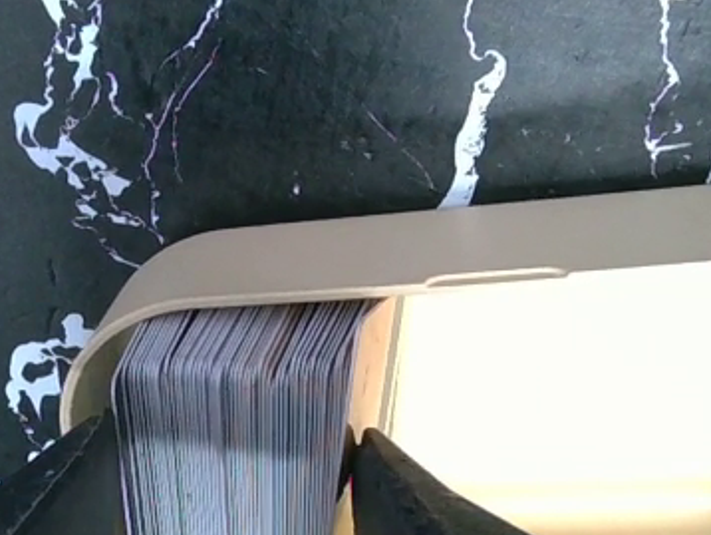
- Distance of the surface at 314,303 from camera < 70 millimeters? (yes/no)
- No
- Taking depth into account, what's the distance between the surface at 342,484 and the surface at 559,225, in millimeters?
- Roughly 67 millimeters
- What's the depth to the surface at 559,225, in millimeters?
- Roughly 164 millimeters
